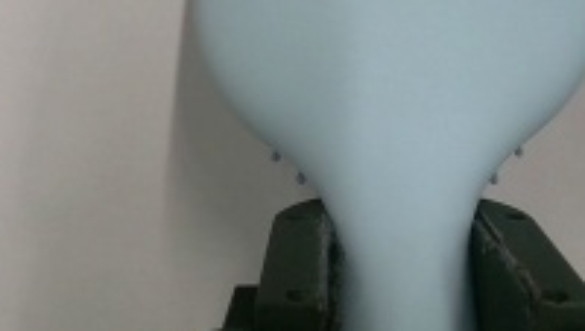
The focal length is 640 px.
Say the depth of the point at [513, 7].
[A] 4 cm
[B] 9 cm
B
Say the depth of the point at [393, 188].
[A] 5 cm
[B] 8 cm
B
Say the depth of the point at [507, 19].
[A] 6 cm
[B] 4 cm
[C] 9 cm
C
Say the depth of the point at [185, 153].
[A] 28 cm
[B] 16 cm
[C] 49 cm
B
Say the depth of the point at [580, 168].
[A] 7 cm
[B] 4 cm
[C] 14 cm
C
Say the depth of the point at [36, 203].
[A] 4 cm
[B] 2 cm
[C] 8 cm
[D] 16 cm
D
How far does the point at [507, 19] sit from the point at [580, 168]?
[A] 7 cm
[B] 11 cm
A
how far away is the point at [141, 7] from the camera in this shot
[A] 32 cm
[B] 17 cm
B
